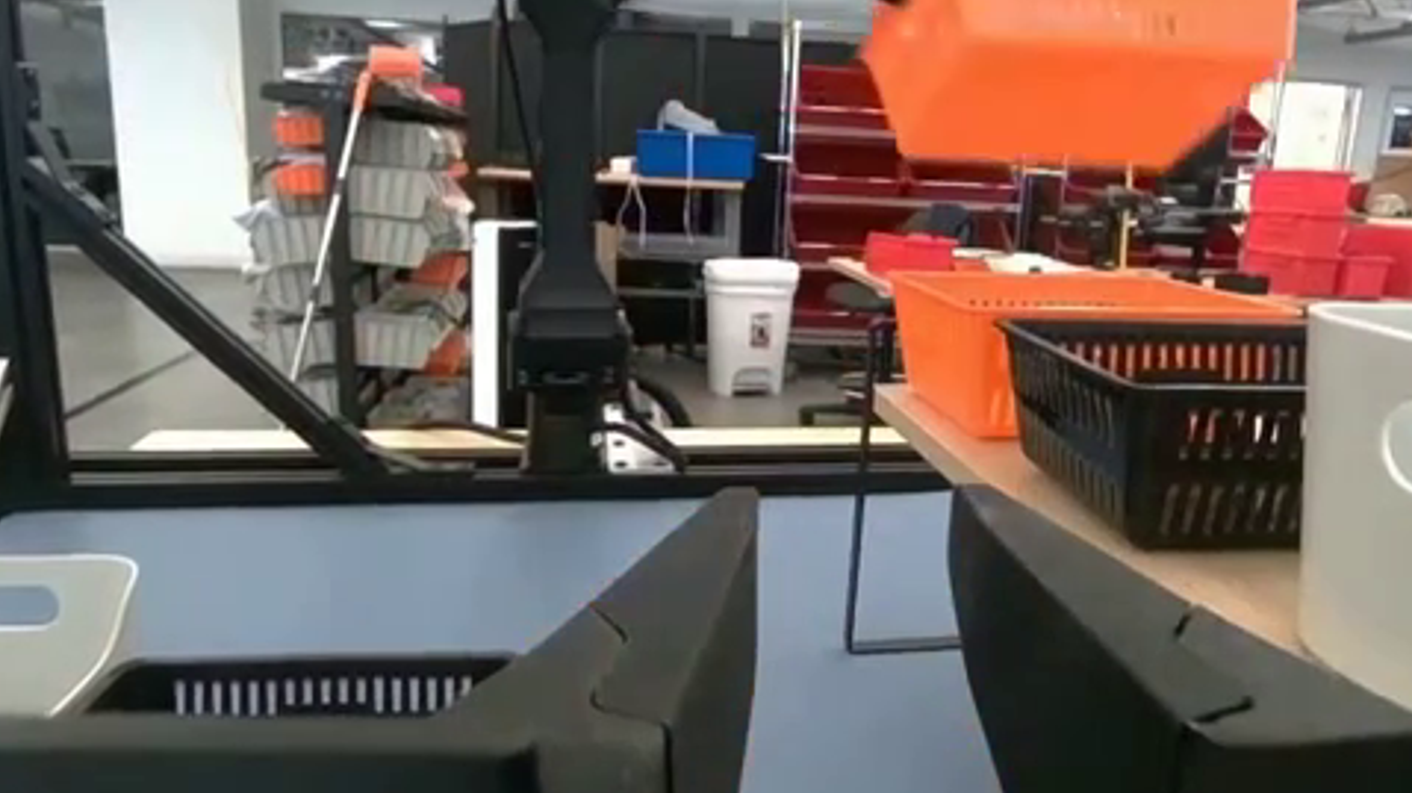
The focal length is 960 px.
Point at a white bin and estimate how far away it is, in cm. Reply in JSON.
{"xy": [750, 284], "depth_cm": 363.9}
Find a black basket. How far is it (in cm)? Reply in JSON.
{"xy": [1157, 399], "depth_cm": 26.1}
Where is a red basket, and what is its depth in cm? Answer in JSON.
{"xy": [1289, 190], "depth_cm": 258.8}
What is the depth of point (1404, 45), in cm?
433.2
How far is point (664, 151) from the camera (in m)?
3.809
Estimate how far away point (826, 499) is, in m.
0.716
